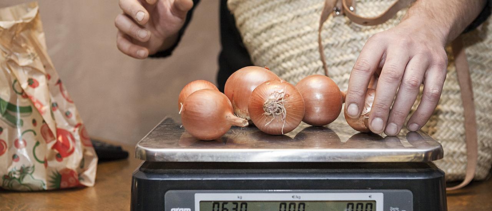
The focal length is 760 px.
Input: Could you tell me the width of the onion @ column 208, row 114? Answer in a sentence.
Output: Side to side, the width of the onion @ column 208, row 114 is about 5.4 cm.
Input: What's the depth to the onion @ column 208, row 114? Answer in a sentence.
Output: From where the picture was taken, the onion @ column 208, row 114 is about 80.4 cm away.
